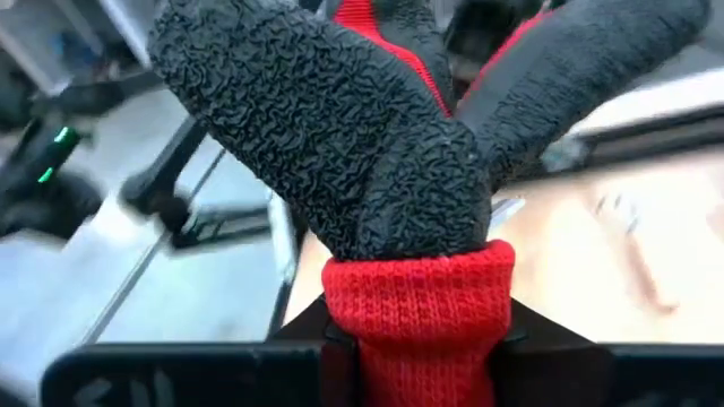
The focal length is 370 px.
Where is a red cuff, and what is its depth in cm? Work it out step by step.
Location: (423, 309)
Endpoints: (337, 323), (508, 323)
Size in the image = 508 - 337 = 171 px
Physical size: about 2.9 cm
Depth = focal length * physical size / size in the image = 370 * 2.9 / 171 = 6.3 cm
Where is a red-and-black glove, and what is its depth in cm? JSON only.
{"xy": [308, 96], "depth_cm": 6.1}
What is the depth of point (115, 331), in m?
1.893
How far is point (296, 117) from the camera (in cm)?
6.2
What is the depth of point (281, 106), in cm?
6.1
